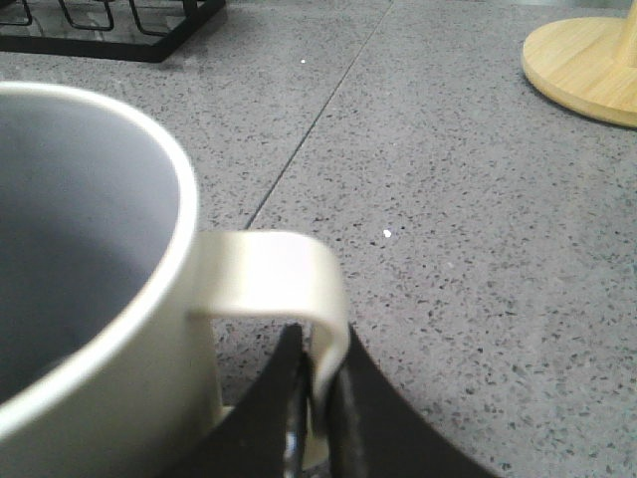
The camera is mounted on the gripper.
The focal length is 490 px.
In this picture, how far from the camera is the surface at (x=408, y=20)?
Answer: 40.0 cm
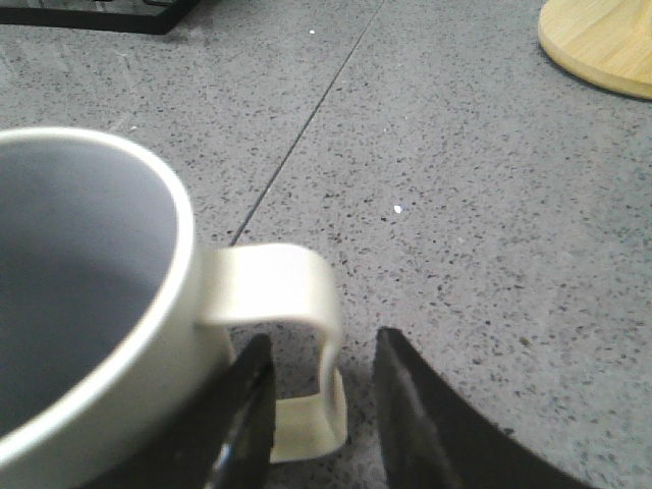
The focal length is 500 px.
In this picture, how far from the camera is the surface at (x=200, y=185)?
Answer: 24.3 cm
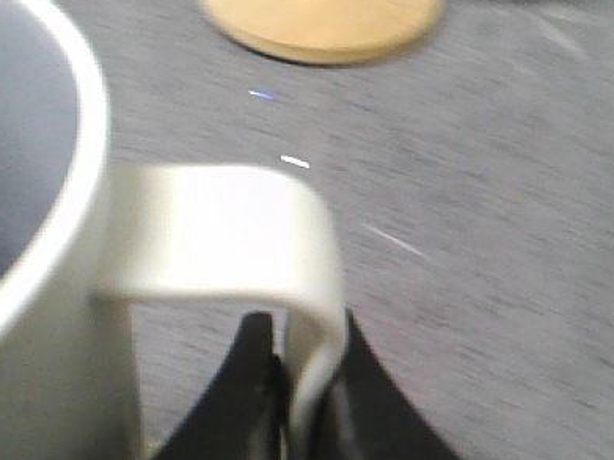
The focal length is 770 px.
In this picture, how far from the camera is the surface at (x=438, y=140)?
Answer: 32.8 cm
